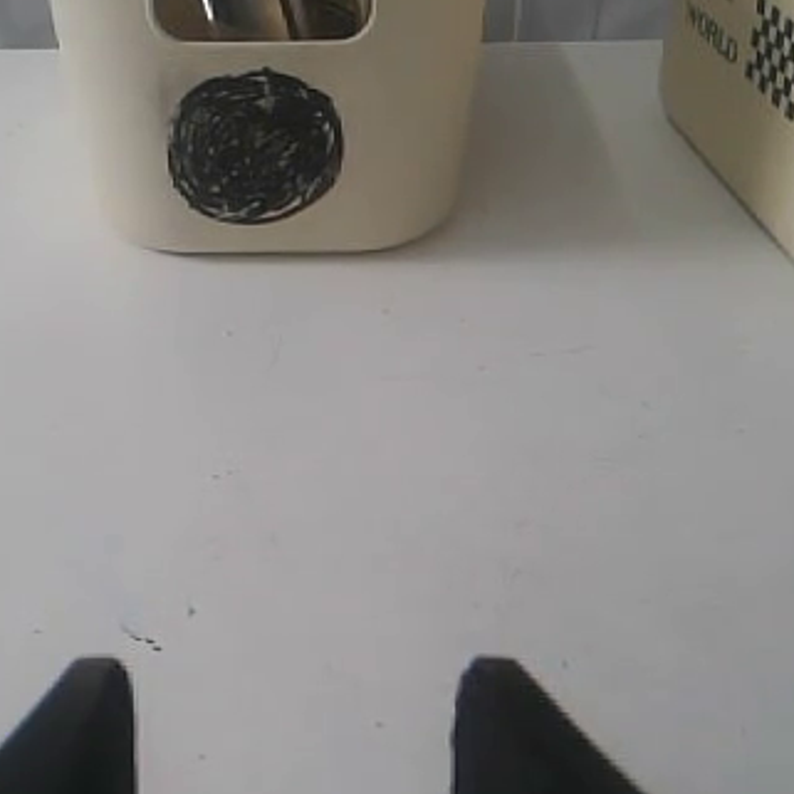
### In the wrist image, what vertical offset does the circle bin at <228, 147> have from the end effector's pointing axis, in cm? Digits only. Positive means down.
-0.7

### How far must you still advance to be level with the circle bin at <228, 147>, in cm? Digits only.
36.5

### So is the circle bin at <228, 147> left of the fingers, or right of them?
left

